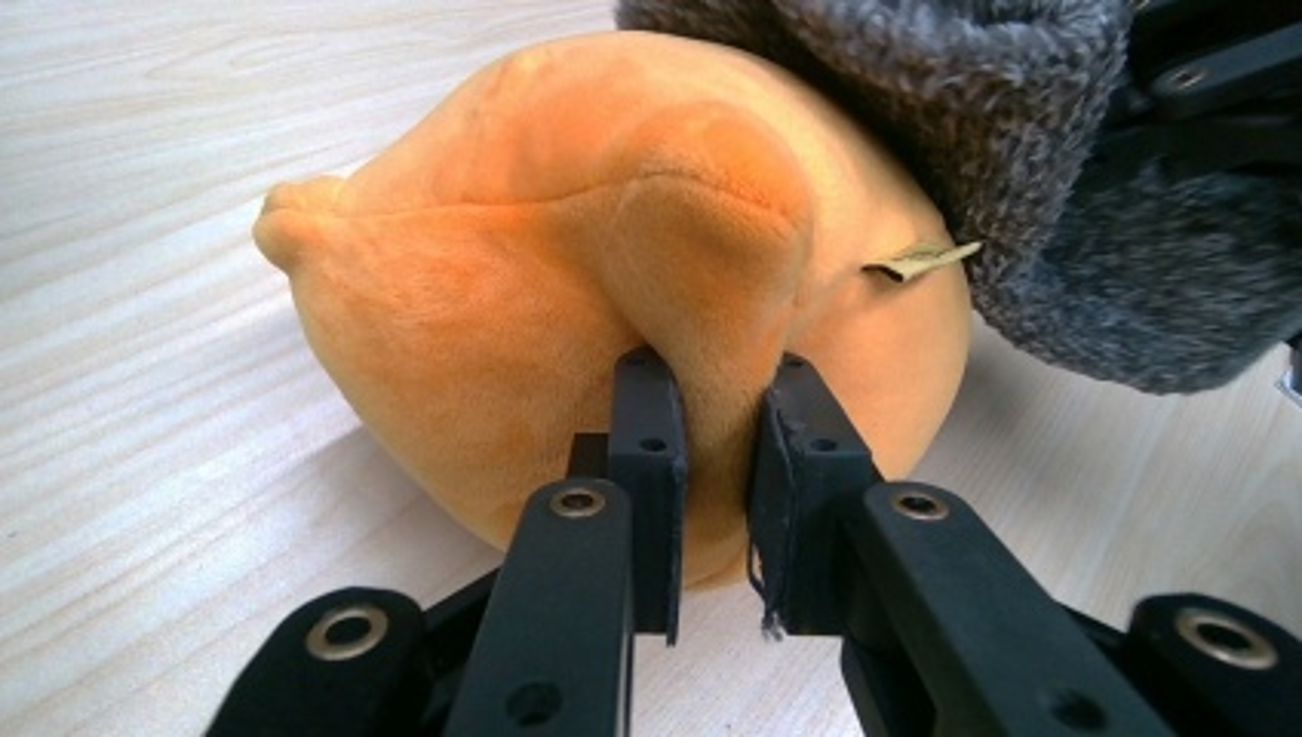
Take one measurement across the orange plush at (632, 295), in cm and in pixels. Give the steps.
Real size ≈ 8.3 cm
Endpoints: (499, 59), (742, 490)
Apparent size = √((742 − 499)² + (490 − 59)²) = 495 px
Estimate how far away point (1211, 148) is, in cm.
12.5
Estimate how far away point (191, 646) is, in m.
0.134
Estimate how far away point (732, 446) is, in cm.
9.6
